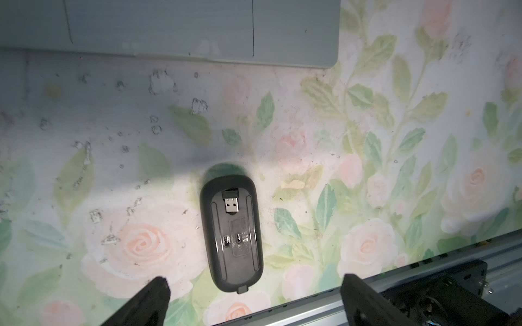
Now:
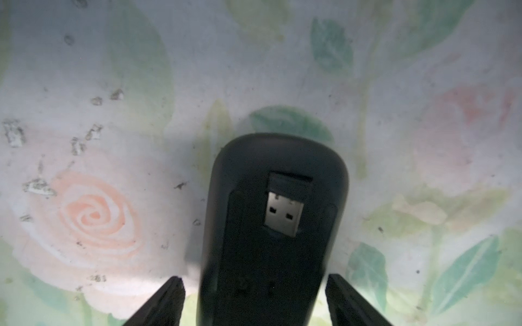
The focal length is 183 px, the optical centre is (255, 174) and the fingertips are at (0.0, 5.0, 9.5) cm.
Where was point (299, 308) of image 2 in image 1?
[255, 244]
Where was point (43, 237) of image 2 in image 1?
[114, 268]
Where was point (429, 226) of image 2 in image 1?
[300, 190]
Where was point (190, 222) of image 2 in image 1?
[194, 228]
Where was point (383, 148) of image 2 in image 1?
[266, 166]
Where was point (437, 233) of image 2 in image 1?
[304, 191]
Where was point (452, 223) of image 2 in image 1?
[308, 185]
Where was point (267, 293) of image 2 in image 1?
[237, 241]
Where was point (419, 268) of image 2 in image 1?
[306, 210]
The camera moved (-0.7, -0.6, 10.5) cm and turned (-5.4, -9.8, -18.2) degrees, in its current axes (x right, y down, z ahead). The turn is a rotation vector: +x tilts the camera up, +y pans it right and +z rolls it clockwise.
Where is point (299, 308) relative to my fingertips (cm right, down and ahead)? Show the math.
In image 1: (255, 244)
Lens distortion: small
Corrected for the turn = (255, 244) rotated by (5.4, 9.8, 18.2) degrees = (267, 227)
Parallax in y = 227 - 308 = -81 px
Pixels from centre = 227 - 174 = 53 px
Depth = (focal length × move down - pixels from centre × move ahead) / parallax = (183 × (-0.6) - 53 × 10.5) / (-81) = (-109.8 - 556.5) / (-81) = -666.3 / (-81) = 8.2 cm
Right of the camera ≈ 2.0 cm
Down from the camera ≈ 5.6 cm
From the fingertips = (right, down, depth) - fingertips = (2.0, 5.6, 8.2) - (0.0, 5.0, 9.5) = (2.0, 0.6, -1.3) cm
Between the fingers? yes
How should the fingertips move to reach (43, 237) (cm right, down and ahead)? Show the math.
In image 1: (114, 268)
Lens distortion: small
Corrected for the turn = (114, 268) rotated by (5.4, 9.8, 18.2) degrees = (145, 202)
Parallax in x = 145 - 43 = 102 px
Pixels from centre = 145 - 255 = -110 px
Depth = (focal length × move right - pixels from centre × move ahead) / parallax = (183 × (-0.7) - (-110) × 10.5) / 102 = (-128.1 - (-1155)) / 102 = 1026.9 / 102 = 10.1 cm
Right of the camera ≈ -11.8 cm
Down from the camera ≈ 3.2 cm
From the fingertips = (right, down, depth) - fingertips = (-11.8, 3.2, 10.1) - (0.0, 5.0, 9.5) = (-11.8, -1.8, 0.6) cm
Between the fingers? no
